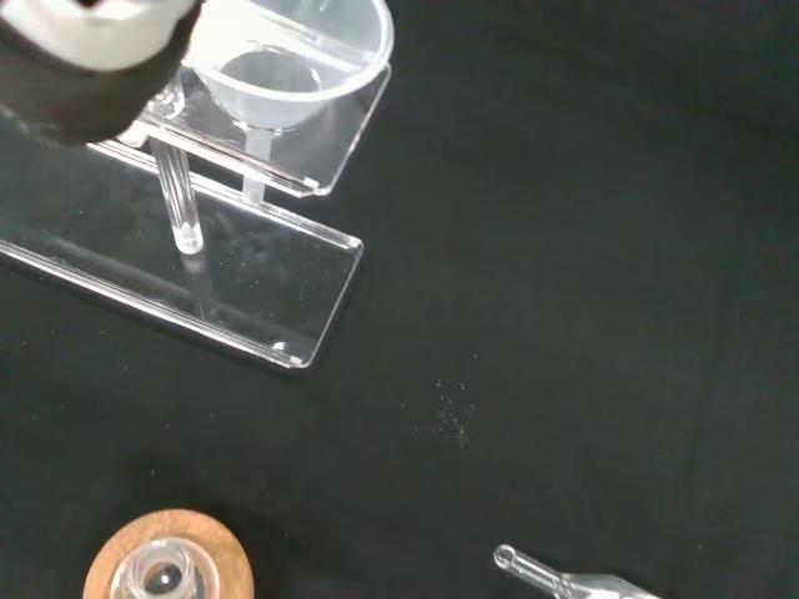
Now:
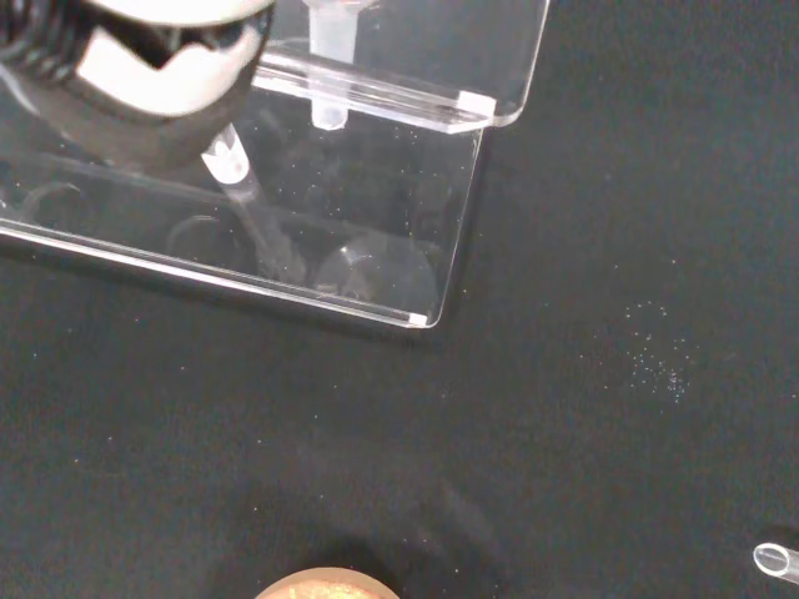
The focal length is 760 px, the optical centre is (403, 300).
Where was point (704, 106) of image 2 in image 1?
[510, 263]
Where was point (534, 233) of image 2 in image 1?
[386, 321]
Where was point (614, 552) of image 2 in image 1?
[400, 540]
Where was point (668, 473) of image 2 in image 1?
[446, 492]
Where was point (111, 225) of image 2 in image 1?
[97, 266]
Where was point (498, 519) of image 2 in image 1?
[323, 505]
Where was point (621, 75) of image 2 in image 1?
[460, 234]
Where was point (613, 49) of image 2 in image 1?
[458, 218]
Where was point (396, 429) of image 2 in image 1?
[264, 433]
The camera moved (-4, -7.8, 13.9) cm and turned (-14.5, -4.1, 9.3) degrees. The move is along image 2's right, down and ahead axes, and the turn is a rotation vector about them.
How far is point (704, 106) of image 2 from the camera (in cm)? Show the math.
Match in image 1: (510, 263)
Lens distortion: small
Without the rotation = (510, 263) rotated by (14.5, 4.1, -9.3) degrees = (549, 40)
Parallax in x = 549 - 704 = -155 px
Pixels from centre = 549 - 403 = 146 px
Depth = (focal length × move right - pixels from centre × move ahead) / parallax = (760 × (-4) - 146 × 13.9) / (-155) = (-3040 - 2029.4) / (-155) = -5069.4 / (-155) = 32.7 cm
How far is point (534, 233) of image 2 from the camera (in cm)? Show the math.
Match in image 1: (386, 321)
Lens distortion: small
Without the rotation = (386, 321) rotated by (14.5, 4.1, -9.3) degrees = (428, 124)
Parallax in y = 124 - 233 = -109 px
Pixels from centre = 124 - 300 = -176 px
Depth = (focal length × move down - pixels from centre × move ahead) / parallax = (760 × (-7.8) - (-176) × 13.9) / (-109) = (-5928 - (-2446.4)) / (-109) = -3481.6 / (-109) = 31.9 cm
